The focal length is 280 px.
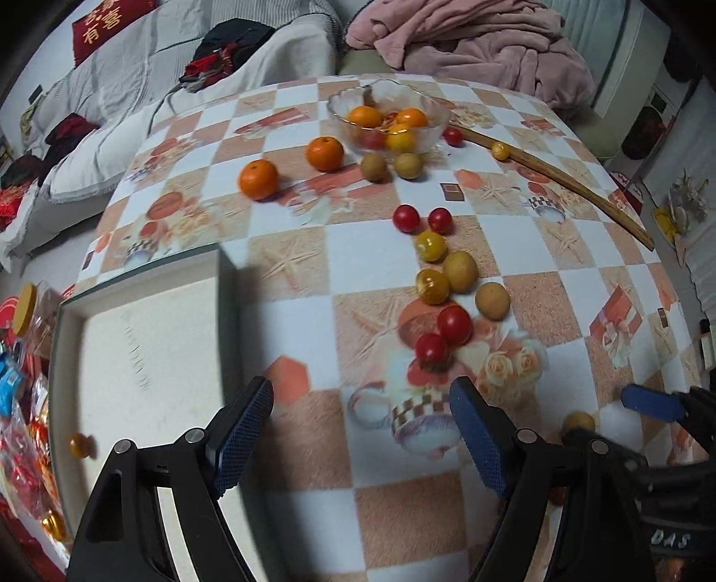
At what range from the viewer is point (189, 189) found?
0.25 meters

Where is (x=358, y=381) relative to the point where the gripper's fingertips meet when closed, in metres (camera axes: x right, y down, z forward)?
(-0.001, 0.012, 0.036)

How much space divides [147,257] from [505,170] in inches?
15.56

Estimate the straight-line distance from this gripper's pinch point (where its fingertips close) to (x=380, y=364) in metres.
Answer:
0.04

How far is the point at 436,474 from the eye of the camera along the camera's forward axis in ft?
0.47

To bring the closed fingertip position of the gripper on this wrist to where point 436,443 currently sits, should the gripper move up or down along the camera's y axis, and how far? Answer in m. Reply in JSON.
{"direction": "down", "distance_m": 0.050}

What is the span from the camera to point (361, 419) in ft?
0.52

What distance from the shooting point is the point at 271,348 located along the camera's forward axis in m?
0.17

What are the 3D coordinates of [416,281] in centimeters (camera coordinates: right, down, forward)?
(3.7, -1.6, 18.1)

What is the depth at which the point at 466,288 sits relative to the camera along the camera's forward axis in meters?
0.18

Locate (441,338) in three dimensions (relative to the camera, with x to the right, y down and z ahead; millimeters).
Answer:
(49, 19, 161)

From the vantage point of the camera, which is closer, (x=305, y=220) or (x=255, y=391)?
(x=255, y=391)

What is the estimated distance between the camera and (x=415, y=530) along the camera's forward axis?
0.413ft

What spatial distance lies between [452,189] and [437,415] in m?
0.20

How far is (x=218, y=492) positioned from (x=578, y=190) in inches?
16.34

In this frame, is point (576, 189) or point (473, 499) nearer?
point (473, 499)

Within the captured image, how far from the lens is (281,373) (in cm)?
16.9

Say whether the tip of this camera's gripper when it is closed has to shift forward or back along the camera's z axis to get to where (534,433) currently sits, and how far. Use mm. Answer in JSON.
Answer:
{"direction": "back", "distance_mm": 62}

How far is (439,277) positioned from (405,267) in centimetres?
3.3

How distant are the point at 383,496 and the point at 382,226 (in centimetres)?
19.6

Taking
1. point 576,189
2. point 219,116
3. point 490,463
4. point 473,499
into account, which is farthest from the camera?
point 219,116

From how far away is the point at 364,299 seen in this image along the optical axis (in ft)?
0.62

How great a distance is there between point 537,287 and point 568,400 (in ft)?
0.31

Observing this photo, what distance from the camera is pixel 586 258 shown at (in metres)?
0.21

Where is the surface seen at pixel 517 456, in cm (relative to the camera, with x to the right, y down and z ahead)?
(4.6, 4.4, 6.3)

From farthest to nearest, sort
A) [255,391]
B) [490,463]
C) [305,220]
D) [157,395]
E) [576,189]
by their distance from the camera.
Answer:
[576,189]
[305,220]
[157,395]
[255,391]
[490,463]

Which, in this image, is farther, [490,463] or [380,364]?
[380,364]
